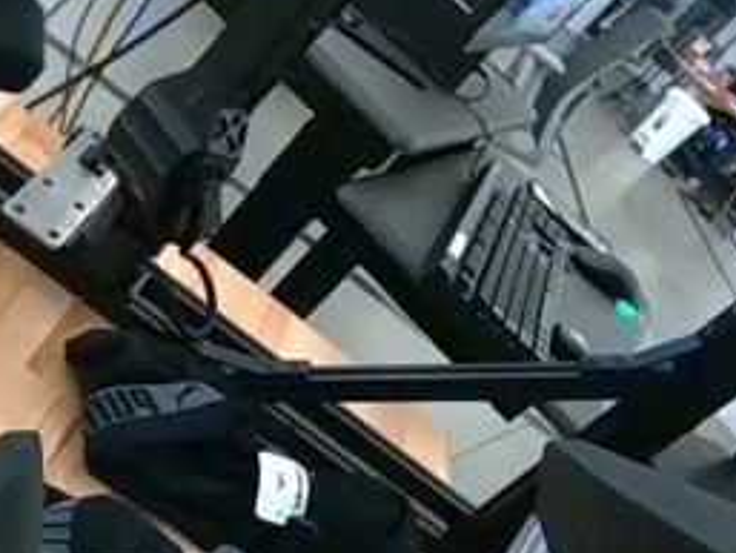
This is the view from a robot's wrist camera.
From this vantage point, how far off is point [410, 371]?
Around 0.707 metres
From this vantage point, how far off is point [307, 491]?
Around 0.616 metres
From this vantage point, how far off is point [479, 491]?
Around 0.840 metres
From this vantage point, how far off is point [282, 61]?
Around 0.605 metres
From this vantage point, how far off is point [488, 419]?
Around 1.007 metres
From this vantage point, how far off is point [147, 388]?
Around 0.596 metres
